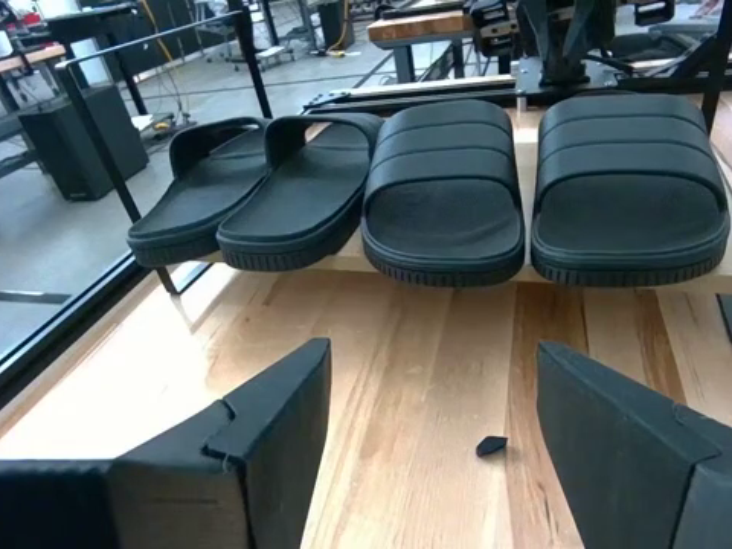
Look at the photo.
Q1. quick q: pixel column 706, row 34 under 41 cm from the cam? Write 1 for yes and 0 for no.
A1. 0

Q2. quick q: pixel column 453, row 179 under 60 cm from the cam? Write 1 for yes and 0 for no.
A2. 1

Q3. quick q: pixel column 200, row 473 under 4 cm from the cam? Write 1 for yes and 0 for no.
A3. 0

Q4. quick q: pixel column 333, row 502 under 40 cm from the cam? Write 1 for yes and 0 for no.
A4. 1

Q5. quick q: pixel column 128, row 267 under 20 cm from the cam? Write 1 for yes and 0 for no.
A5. 0

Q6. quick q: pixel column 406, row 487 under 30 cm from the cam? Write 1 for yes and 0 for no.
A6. 1

